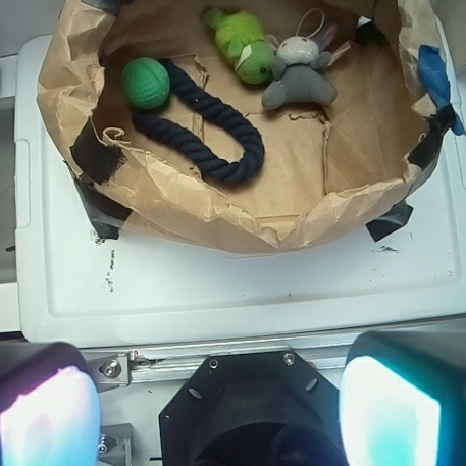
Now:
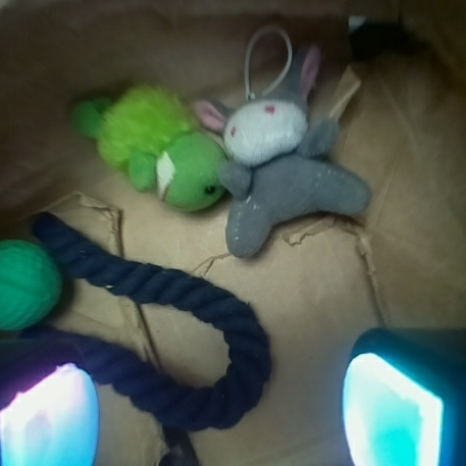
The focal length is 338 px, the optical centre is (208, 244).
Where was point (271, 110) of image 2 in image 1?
[305, 40]
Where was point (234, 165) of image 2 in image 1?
[279, 58]
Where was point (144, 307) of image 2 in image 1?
[205, 123]
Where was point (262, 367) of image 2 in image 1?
[258, 161]
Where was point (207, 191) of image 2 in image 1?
[261, 70]
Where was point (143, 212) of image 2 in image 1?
[219, 80]
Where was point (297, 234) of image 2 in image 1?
[295, 115]
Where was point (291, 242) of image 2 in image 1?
[291, 117]
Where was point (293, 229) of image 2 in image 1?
[294, 112]
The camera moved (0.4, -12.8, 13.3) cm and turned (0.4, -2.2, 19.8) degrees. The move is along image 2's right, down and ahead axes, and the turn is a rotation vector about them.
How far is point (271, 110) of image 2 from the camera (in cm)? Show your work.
Match in image 1: (305, 40)
Lens distortion: too large to triangulate
Estimated depth ~ 12.6 cm
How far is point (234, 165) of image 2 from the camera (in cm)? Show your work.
Match in image 1: (279, 58)
Lens distortion: too large to triangulate
Estimated depth ~ 12.8 cm
